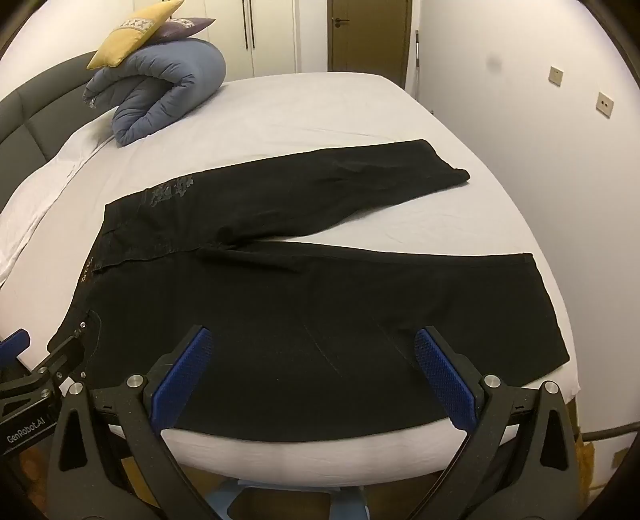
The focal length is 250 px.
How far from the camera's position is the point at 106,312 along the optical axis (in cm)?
29.8

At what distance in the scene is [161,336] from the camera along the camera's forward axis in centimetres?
28.9

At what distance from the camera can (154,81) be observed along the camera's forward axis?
68.7 centimetres

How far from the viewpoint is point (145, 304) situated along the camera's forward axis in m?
0.312
